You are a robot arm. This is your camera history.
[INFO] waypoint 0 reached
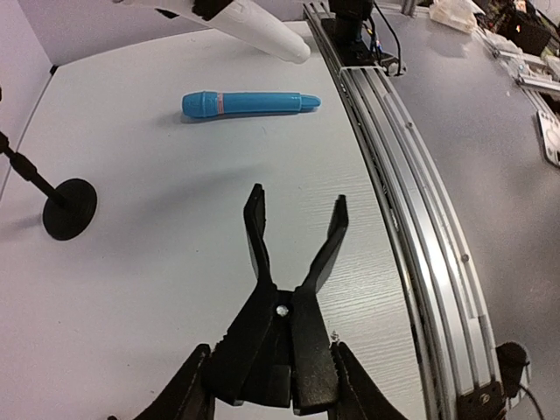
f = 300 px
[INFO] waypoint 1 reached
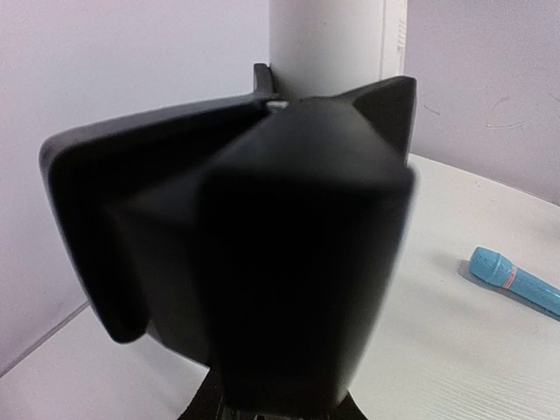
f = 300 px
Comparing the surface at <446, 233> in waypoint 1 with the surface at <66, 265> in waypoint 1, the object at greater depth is the surface at <446, 233> in waypoint 1.
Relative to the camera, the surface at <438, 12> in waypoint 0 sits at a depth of 66 centimeters.
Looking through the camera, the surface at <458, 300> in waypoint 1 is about 33 centimeters away.
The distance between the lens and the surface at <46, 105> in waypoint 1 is 27 centimeters.
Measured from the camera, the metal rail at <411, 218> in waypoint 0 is 39 centimeters away.
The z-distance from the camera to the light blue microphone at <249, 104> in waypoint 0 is 48 centimeters.
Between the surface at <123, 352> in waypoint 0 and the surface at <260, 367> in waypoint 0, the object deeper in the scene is the surface at <123, 352> in waypoint 0.
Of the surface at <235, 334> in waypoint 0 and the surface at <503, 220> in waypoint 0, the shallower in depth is the surface at <235, 334> in waypoint 0.
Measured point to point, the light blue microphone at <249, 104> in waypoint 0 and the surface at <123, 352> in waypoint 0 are 42 centimeters apart.
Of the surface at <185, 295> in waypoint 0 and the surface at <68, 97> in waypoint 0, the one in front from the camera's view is the surface at <185, 295> in waypoint 0.
